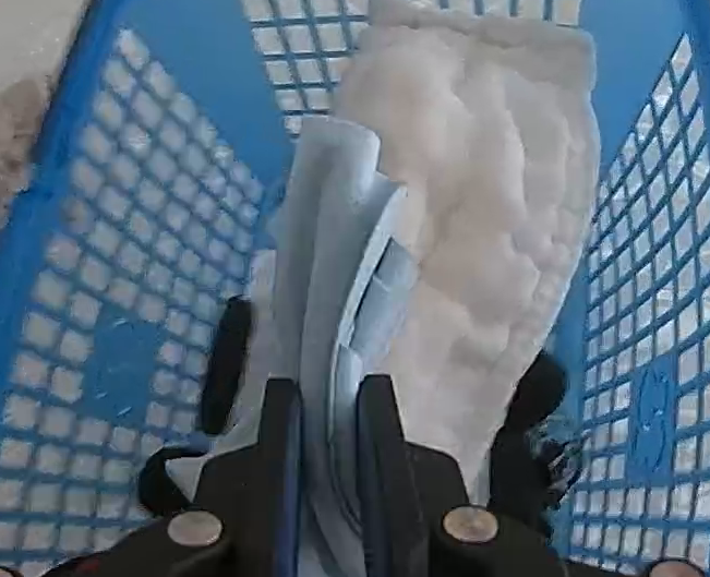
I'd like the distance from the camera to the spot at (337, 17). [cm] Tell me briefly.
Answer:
Somewhere near 20.0cm.
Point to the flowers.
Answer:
I don't see any flowers in this image.
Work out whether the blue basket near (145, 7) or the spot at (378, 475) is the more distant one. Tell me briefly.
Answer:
The blue basket near (145, 7) is farther.
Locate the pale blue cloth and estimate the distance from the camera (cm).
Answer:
(333, 225), 13.1cm
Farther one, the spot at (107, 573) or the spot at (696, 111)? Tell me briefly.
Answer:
The spot at (696, 111), I'd say.
